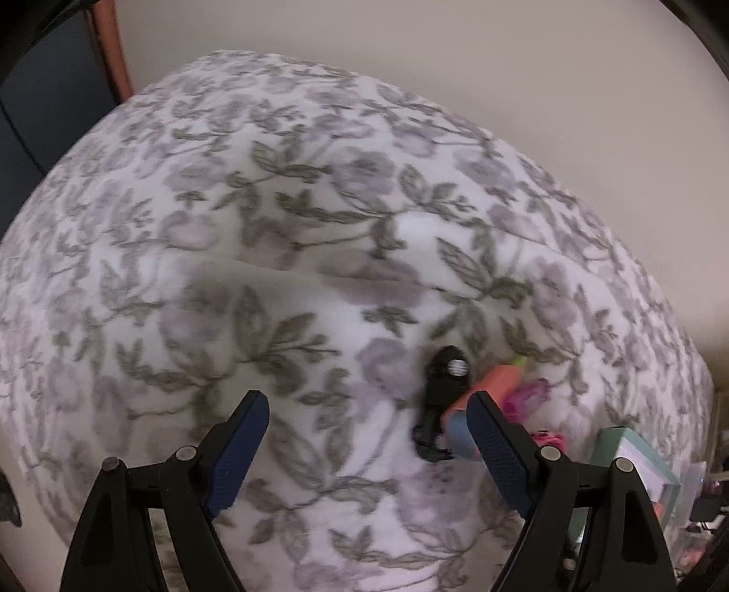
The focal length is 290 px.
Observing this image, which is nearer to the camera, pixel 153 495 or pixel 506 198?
pixel 153 495

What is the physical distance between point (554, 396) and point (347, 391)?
0.173 meters

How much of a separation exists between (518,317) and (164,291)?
0.288 m

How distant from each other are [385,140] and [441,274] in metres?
0.166

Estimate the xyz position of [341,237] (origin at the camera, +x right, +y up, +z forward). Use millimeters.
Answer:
(-18, 47, 227)

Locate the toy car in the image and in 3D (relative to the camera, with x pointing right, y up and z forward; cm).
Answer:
[442,386], at (4.8, -5.5, 16.8)

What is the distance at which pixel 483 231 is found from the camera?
239 mm

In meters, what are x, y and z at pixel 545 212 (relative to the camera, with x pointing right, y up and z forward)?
(0.204, 0.098, 0.274)

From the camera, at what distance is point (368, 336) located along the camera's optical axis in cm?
19.8

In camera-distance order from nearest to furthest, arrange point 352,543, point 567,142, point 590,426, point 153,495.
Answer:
1. point 153,495
2. point 352,543
3. point 590,426
4. point 567,142

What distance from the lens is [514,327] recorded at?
0.697ft

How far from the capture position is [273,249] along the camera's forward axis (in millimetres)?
216

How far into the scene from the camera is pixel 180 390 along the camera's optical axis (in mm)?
166

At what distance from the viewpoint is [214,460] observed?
6.6 centimetres

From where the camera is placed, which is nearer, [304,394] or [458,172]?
[304,394]

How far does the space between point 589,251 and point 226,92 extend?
0.522 meters

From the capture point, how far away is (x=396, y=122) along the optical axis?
0.299 meters

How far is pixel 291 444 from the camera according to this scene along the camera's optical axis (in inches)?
6.46
